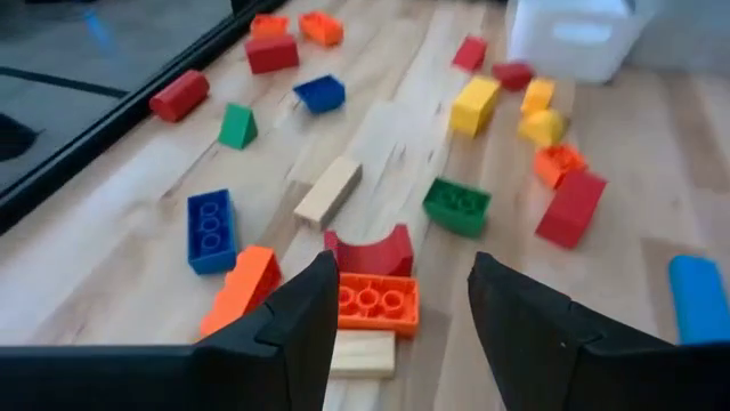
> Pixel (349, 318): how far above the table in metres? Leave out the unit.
0.02
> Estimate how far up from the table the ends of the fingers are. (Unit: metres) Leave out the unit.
0.14
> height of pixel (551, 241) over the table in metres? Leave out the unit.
0.00
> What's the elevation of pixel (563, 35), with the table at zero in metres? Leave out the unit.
0.05
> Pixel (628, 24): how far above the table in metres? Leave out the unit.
0.07
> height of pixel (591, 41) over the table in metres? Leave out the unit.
0.05
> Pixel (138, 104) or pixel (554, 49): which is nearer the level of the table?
pixel (138, 104)
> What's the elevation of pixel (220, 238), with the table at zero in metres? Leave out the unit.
0.02
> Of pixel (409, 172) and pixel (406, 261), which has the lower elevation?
pixel (409, 172)
